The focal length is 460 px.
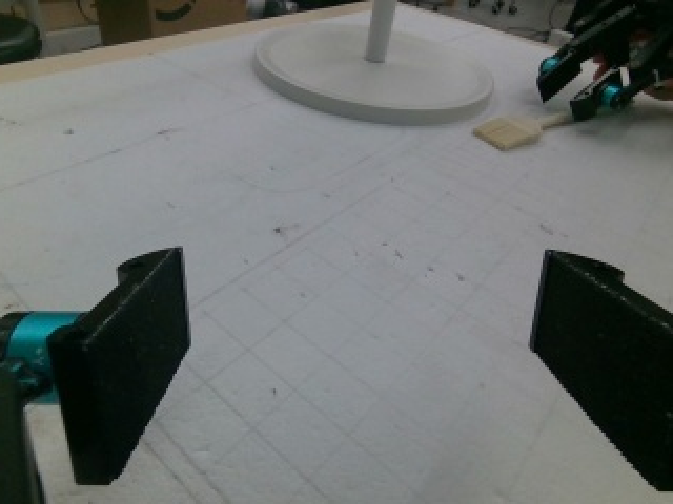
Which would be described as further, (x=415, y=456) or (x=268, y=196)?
(x=268, y=196)

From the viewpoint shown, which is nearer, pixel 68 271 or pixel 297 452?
pixel 297 452

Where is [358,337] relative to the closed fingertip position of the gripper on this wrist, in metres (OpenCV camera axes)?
(0.004, 0.025, 0.064)

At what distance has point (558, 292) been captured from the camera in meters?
0.096

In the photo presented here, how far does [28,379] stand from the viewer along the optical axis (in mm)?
70

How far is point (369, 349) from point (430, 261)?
2.53 inches

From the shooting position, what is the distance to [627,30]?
372mm

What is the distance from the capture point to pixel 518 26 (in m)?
3.344

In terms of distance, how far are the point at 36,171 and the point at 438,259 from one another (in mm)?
211

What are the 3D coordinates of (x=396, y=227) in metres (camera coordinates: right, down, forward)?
(0.030, -0.012, 0.236)

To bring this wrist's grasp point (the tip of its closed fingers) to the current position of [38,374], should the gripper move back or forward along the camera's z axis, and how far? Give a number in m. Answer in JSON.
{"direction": "back", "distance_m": 0.043}

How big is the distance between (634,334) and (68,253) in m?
0.199

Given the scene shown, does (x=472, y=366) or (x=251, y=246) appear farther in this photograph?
(x=251, y=246)

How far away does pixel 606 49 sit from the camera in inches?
14.98

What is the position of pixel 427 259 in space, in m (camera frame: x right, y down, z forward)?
(0.043, 0.004, 0.219)

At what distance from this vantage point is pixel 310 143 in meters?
0.292

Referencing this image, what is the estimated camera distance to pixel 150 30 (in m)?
1.512

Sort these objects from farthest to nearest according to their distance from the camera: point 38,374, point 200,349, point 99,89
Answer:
point 99,89, point 200,349, point 38,374

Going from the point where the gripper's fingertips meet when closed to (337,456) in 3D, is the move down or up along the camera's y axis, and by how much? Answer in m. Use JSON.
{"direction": "down", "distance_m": 0.055}

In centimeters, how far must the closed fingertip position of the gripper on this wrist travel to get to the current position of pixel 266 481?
6.6

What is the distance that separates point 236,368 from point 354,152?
0.176m

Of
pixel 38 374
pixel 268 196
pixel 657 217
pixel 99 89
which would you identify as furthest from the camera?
pixel 99 89

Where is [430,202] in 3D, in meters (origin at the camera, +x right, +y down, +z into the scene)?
(0.052, -0.028, 0.259)

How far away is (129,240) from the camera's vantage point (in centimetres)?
20.0

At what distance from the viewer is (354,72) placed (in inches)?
14.68

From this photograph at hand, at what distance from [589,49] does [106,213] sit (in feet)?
1.272

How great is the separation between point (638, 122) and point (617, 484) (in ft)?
1.164
